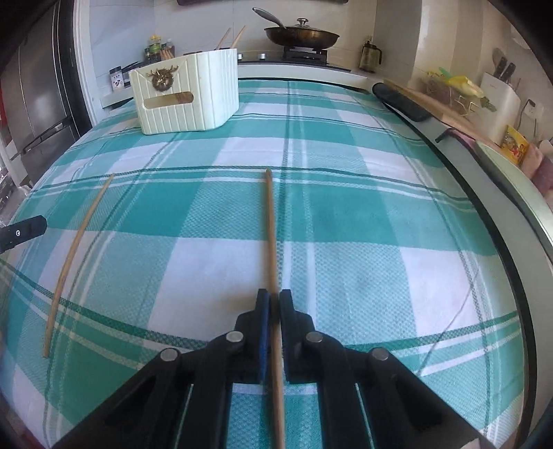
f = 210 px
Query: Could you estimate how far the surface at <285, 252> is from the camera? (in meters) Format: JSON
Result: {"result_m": 0.150}
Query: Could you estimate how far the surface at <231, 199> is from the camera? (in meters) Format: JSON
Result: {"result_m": 0.184}
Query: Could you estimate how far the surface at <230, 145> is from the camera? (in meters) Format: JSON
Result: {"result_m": 0.247}
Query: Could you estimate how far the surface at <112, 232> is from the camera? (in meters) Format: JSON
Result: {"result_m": 0.156}
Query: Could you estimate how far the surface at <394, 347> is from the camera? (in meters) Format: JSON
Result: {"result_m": 0.106}
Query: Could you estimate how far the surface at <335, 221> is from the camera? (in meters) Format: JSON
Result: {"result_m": 0.169}
